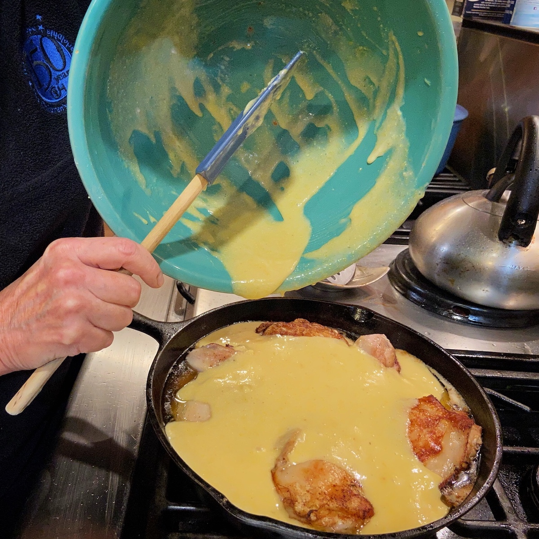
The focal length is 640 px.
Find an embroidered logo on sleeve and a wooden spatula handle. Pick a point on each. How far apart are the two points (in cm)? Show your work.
Embroidered logo on sleeve: at (47, 65), depth: about 54.8 cm
Wooden spatula handle: at (151, 247), depth: about 45.1 cm
Difference in the image plane: about 19.0 cm
Depth difference = 54.8 - 45.1 = 9.7 cm
Straight-line distance = sqrt(difference in the image plane^2 + depth difference^2) = sqrt(19.0^2 + 9.7^2) = 21.3 cm
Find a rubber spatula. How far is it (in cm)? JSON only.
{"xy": [180, 204], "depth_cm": 45.8}
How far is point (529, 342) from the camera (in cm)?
67.4
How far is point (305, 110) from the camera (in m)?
0.541
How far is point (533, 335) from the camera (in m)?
0.685
